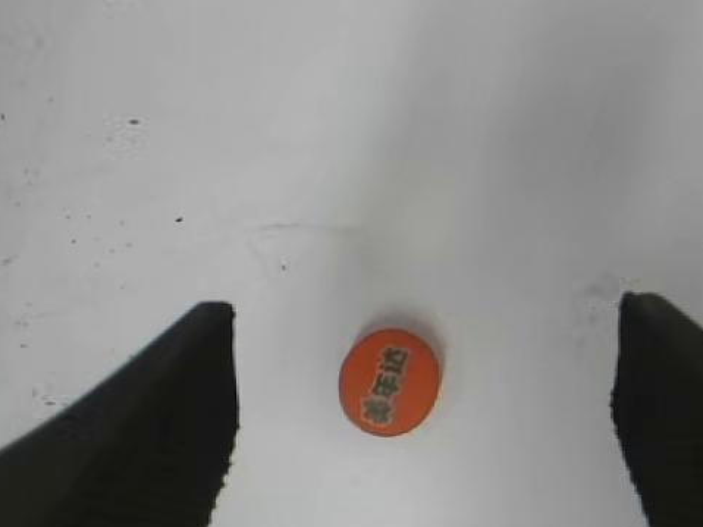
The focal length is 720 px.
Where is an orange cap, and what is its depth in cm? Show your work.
Position in the image: (391, 373)
Edges: (389, 329), (389, 435)
Span in pixels = 435 - 329 = 106 px
Physical span ≈ 2.9 cm
Depth = focal length * physical span / span in pixels = 720 * 2.9 / 106 = 19.7 cm
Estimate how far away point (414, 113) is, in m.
0.222
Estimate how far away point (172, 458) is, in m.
0.094
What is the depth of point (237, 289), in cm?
21.9
